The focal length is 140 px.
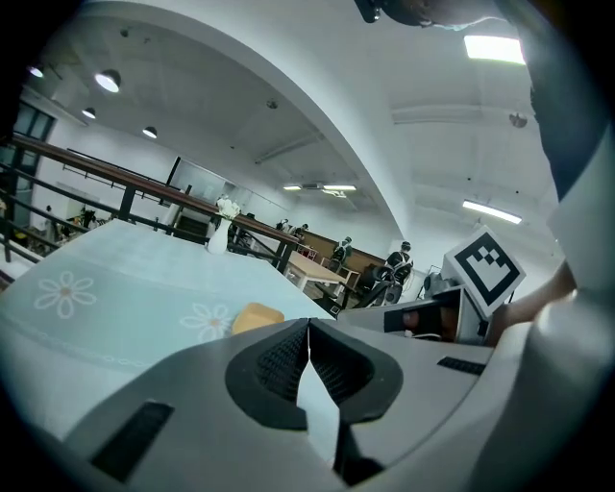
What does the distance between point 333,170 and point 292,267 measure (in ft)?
12.83

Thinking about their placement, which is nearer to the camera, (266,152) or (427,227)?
(427,227)

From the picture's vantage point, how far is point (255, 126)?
3.30 m

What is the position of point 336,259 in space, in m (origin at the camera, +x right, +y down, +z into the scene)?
(0.851, 0.311, 4.029)

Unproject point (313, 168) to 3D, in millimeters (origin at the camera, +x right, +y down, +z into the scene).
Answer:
(246, -2706, 4541)

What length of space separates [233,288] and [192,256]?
29.0cm

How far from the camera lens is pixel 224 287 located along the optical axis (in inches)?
18.84

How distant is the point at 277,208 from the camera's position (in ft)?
21.59

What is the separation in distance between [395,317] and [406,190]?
3774 mm

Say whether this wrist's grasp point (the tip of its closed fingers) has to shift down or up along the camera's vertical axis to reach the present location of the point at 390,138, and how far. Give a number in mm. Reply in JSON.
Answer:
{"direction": "up", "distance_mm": 1809}

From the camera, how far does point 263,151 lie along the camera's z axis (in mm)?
4649

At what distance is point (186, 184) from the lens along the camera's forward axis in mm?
4529

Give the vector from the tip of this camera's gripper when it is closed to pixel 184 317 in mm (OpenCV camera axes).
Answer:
(-293, 108, 155)

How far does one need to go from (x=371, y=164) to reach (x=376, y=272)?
4.689 ft

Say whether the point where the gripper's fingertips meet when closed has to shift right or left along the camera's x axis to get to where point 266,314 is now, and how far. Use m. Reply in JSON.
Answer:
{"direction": "left", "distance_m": 0.129}

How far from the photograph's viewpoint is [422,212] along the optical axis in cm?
355.0

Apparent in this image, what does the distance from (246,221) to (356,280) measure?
4213 millimetres

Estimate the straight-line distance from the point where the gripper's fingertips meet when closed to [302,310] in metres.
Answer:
0.50

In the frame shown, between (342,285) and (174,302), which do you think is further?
(342,285)

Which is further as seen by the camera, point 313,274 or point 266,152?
point 266,152

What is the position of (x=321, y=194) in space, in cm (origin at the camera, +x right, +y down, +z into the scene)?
(65.8, -239.1, 616.1)

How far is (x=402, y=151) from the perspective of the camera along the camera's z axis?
213.7 cm

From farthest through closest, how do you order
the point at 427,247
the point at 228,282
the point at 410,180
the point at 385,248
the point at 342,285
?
the point at 385,248 → the point at 427,247 → the point at 410,180 → the point at 342,285 → the point at 228,282

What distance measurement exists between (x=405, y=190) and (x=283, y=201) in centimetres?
516.0

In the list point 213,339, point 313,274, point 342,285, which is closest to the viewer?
point 213,339

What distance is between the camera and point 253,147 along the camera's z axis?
14.950 ft

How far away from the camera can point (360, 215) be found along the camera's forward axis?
496.8 cm
